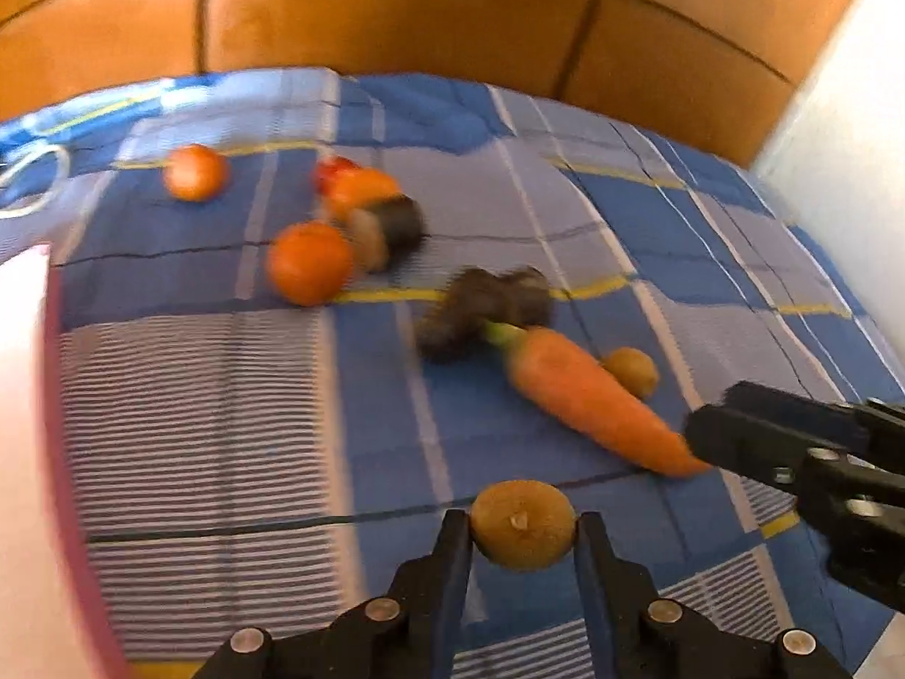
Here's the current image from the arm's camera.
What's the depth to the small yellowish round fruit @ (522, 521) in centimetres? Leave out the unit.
11.3
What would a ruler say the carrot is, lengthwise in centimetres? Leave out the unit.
11.1
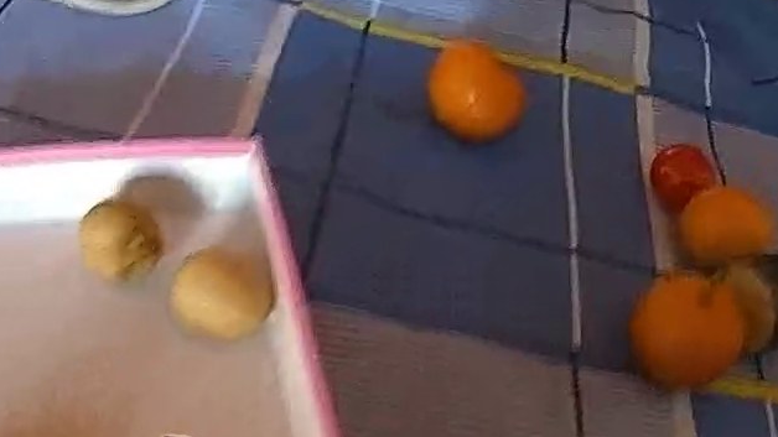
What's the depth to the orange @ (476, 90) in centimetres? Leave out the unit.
28.9
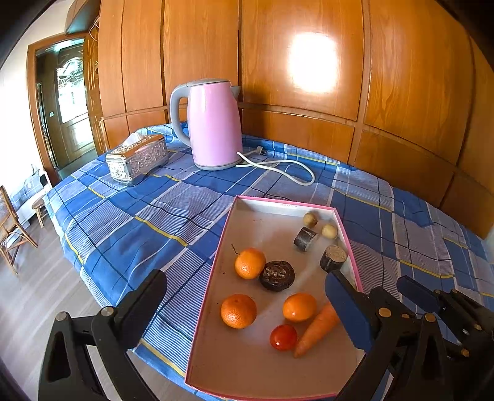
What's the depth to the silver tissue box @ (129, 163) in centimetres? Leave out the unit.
41.6
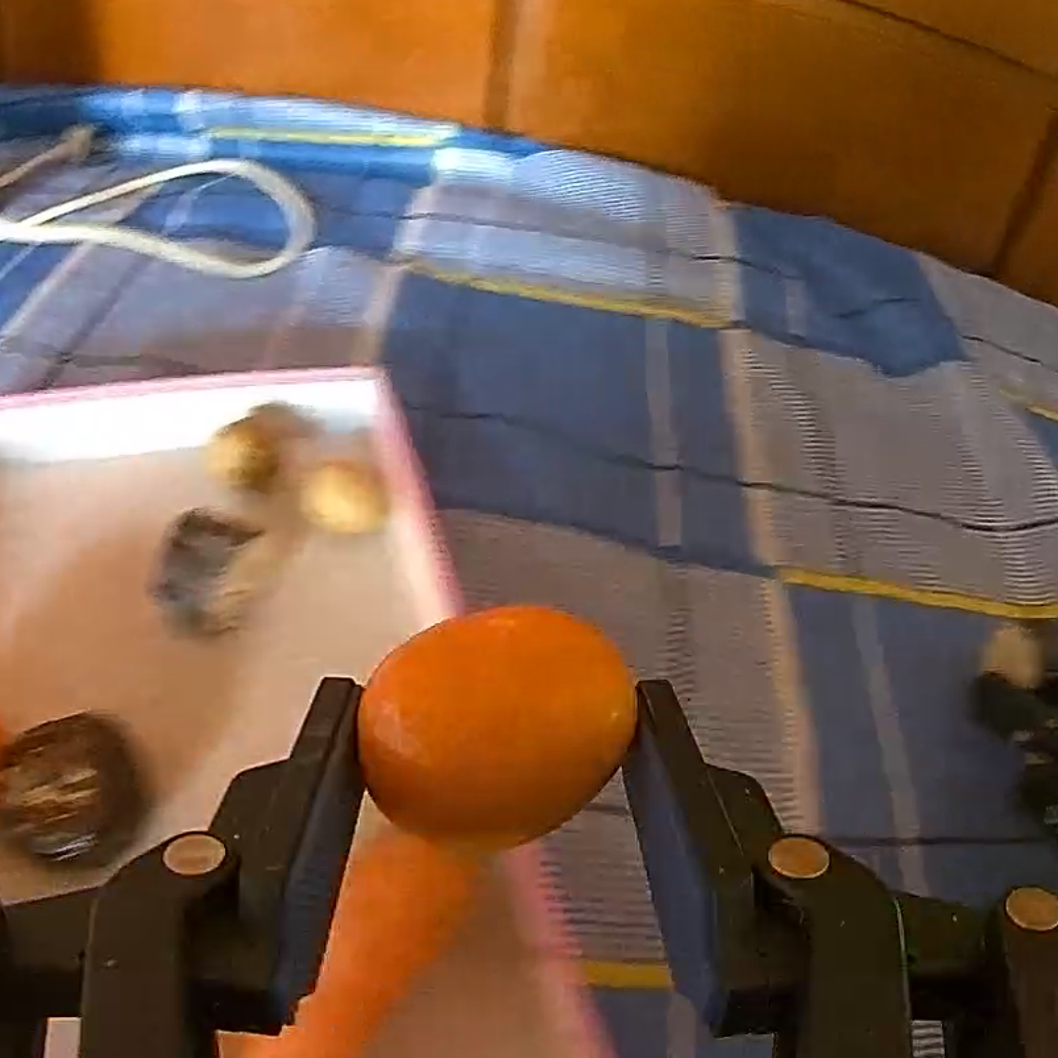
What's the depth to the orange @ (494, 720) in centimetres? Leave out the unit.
10.2
